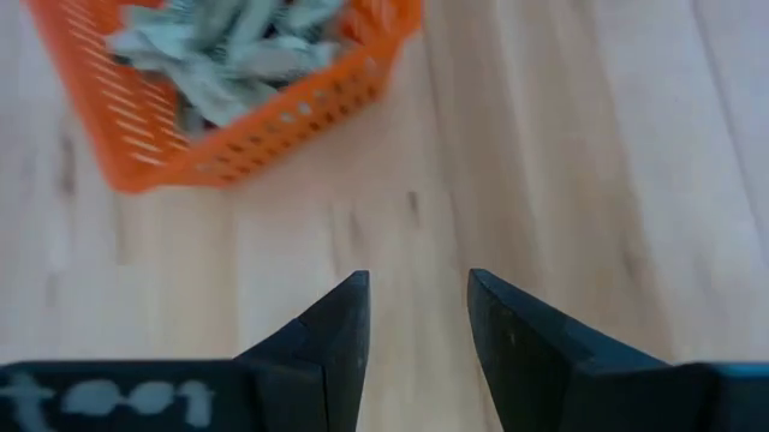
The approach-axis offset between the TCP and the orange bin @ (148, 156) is 40 mm.
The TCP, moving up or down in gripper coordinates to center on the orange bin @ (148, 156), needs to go 30 mm up.
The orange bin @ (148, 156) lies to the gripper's left.
